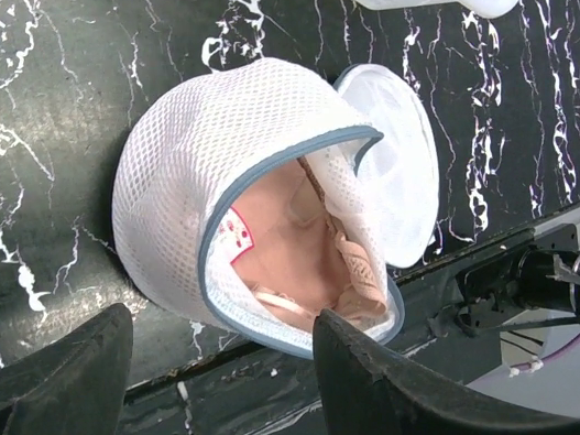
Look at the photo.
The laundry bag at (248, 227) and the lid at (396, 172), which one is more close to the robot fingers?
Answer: the laundry bag
